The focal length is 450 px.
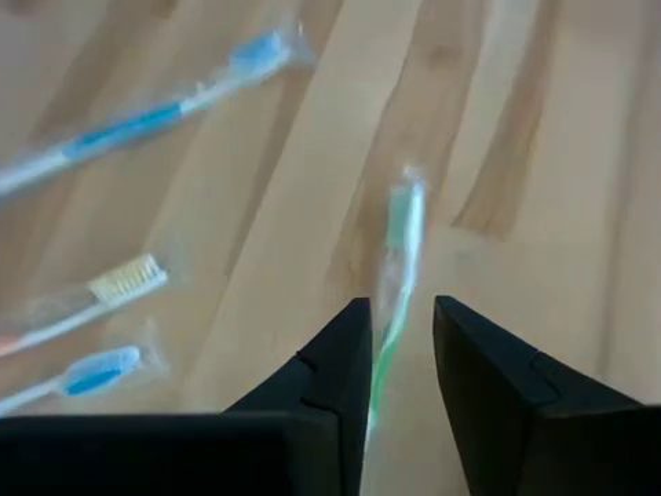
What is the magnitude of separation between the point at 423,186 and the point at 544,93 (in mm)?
93

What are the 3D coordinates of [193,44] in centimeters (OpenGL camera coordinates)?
(-7.4, 11.1, -24.9)

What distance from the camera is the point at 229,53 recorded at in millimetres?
248

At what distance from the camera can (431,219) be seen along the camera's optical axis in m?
0.22

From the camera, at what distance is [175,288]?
8.51 inches

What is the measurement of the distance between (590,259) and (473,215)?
0.06 m

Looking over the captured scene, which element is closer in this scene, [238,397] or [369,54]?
[238,397]

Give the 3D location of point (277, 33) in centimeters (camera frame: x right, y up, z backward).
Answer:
(-2.9, 11.9, -25.0)

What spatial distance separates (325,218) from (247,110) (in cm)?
7.2

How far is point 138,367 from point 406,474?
0.13 m

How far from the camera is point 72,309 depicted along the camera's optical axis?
213mm

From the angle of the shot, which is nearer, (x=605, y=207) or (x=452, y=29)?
(x=605, y=207)

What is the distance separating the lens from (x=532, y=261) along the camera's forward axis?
0.22m

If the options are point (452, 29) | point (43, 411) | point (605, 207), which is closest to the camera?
point (43, 411)

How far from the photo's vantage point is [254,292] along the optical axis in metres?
0.22

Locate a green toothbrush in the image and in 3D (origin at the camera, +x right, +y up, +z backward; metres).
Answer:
[395, 281], at (0.032, -0.016, -0.216)

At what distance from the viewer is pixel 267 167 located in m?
0.23

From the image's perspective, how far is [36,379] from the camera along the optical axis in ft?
0.68
